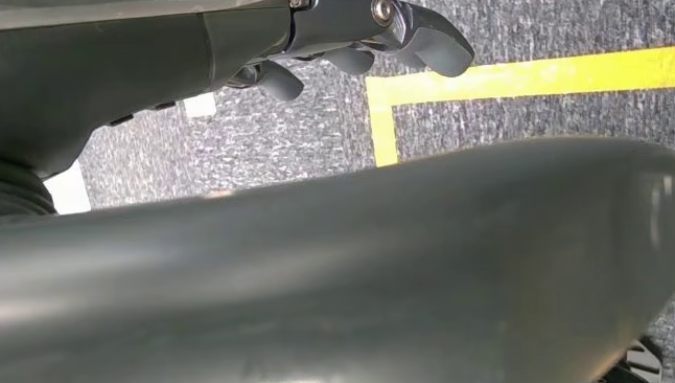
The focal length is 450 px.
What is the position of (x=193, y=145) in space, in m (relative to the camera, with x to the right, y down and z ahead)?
(-0.305, -0.097, 0.962)

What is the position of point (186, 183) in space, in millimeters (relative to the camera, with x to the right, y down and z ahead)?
(-338, -18, 1018)

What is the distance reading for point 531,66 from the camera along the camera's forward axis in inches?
20.35

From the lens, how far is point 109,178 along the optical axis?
1.228 meters

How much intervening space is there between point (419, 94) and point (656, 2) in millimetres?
282

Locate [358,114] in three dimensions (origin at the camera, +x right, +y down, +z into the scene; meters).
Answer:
(0.033, -0.119, 0.691)

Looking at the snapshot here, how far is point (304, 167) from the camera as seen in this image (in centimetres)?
79.3

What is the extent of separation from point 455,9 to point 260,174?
0.471m

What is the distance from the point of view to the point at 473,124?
0.580 meters

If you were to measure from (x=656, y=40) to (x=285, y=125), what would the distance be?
0.542 meters

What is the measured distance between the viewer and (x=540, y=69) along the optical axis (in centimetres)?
51.2

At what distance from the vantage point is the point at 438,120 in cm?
61.0

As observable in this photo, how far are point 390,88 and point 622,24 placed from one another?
29.2 centimetres

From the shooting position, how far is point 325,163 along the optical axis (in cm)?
76.3

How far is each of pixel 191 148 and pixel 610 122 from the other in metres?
0.780

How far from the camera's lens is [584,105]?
496 millimetres

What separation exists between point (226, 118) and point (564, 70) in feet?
1.988

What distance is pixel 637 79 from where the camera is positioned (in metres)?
0.458
